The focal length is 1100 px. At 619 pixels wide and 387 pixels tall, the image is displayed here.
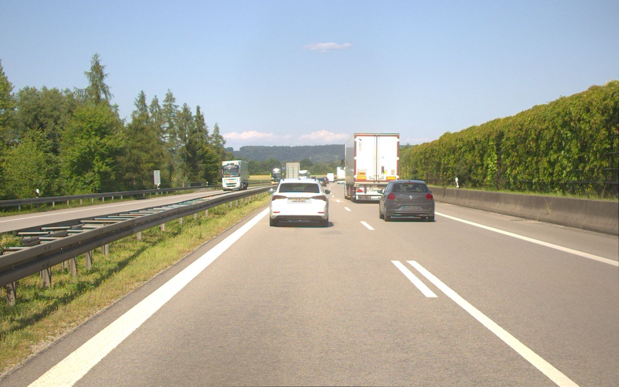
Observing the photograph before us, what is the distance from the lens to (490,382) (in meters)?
8.10

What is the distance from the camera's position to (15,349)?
9.32 metres

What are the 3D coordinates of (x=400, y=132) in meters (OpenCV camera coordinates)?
(5.30, -3.24, 62.62)

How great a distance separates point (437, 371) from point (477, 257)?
466 inches

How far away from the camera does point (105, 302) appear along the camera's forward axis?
1264 centimetres

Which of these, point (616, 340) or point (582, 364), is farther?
point (616, 340)

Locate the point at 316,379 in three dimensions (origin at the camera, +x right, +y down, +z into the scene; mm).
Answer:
(68, 1386, 8118)

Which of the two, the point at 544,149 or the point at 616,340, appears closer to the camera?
the point at 616,340

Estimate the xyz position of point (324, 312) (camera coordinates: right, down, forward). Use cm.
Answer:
(19, 133, 1205)

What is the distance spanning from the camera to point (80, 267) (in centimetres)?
1653

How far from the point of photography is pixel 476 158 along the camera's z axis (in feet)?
229

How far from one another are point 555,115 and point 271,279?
31832 mm

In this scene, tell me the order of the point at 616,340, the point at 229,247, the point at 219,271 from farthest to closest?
the point at 229,247 → the point at 219,271 → the point at 616,340

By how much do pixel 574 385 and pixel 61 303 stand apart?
632 cm

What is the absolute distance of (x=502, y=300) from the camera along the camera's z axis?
13430 mm

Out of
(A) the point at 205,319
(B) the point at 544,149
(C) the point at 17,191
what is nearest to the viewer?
(A) the point at 205,319

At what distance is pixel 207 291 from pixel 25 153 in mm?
48029

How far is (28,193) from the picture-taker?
69.1 metres

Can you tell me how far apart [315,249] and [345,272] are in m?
4.63

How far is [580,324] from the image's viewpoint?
11.3 m

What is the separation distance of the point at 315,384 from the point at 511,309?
5.00m

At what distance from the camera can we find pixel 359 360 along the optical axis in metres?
8.88

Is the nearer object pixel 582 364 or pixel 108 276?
pixel 582 364
